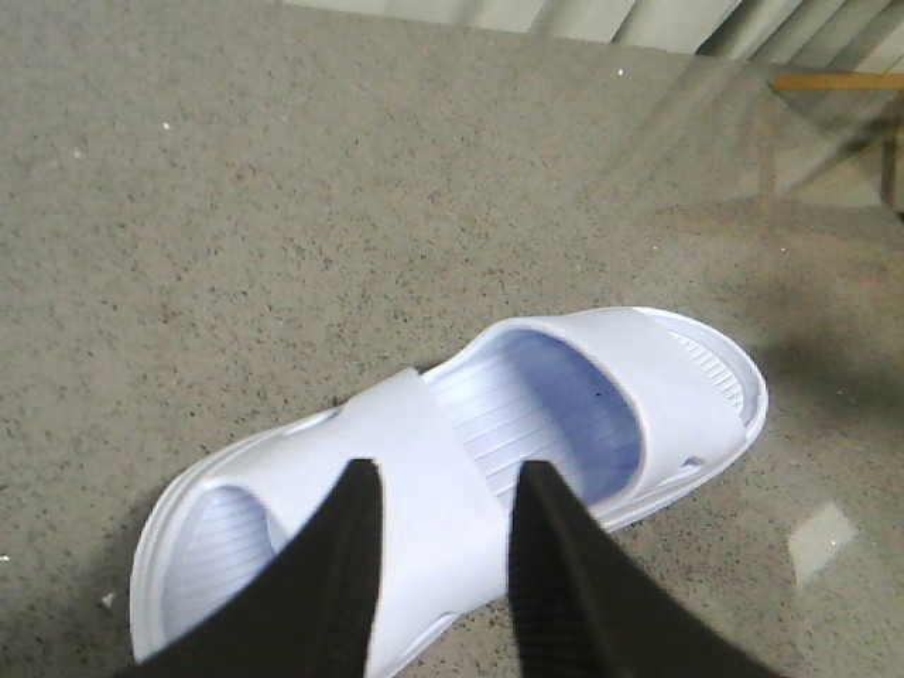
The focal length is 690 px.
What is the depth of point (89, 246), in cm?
31.0
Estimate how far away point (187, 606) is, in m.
0.219
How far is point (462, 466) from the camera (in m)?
0.260
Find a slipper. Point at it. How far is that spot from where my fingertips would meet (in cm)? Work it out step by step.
Where the fingertips would meet: at (450, 509), depth: about 11.6 cm
Slipper: at (641, 401), depth: about 28.1 cm
Ahead = object depth - fingertip depth = 28.1 - 11.6 = 16.5 cm
Right of the fingertips: about 7.7 cm
Down from the fingertips: about 0.4 cm
Distance = sqrt(ahead^2 + right^2 + down^2) = sqrt(16.5^2 + 7.7^2 + 0.4^2) = 18.2 cm
